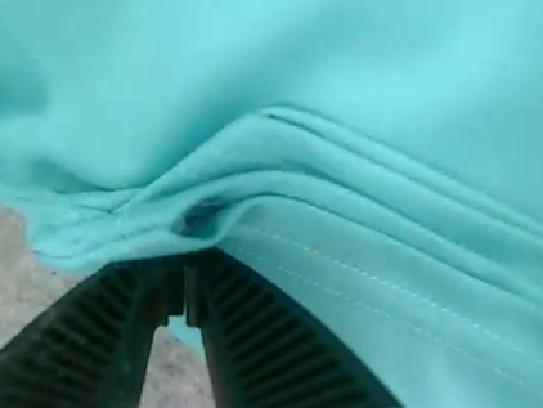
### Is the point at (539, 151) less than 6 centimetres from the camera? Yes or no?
No

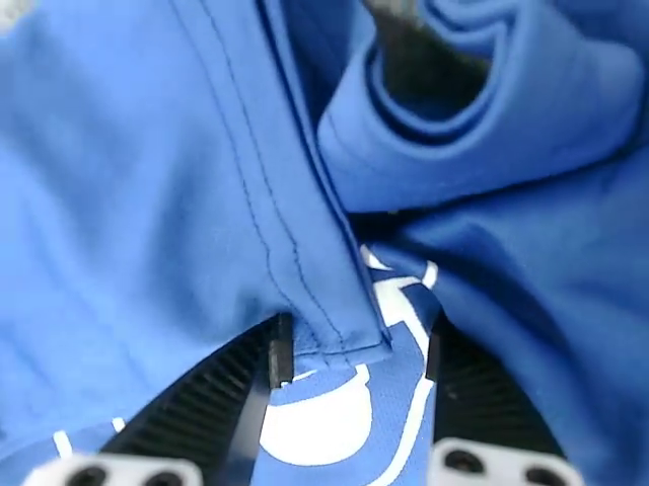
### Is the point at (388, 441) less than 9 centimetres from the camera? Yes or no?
No

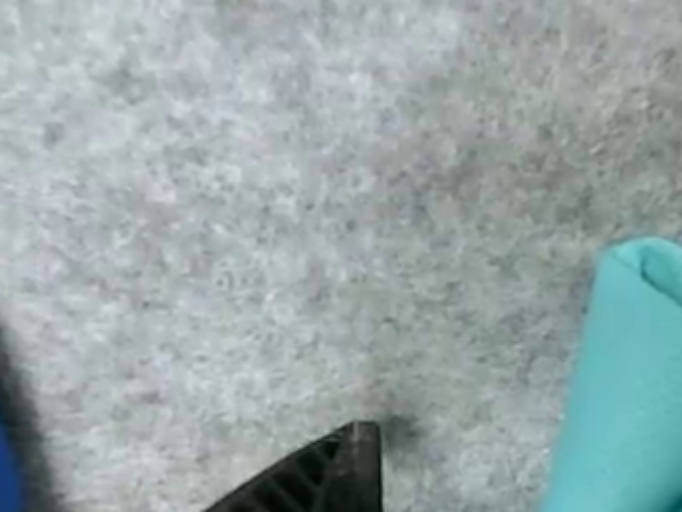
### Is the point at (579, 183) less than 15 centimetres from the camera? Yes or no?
Yes

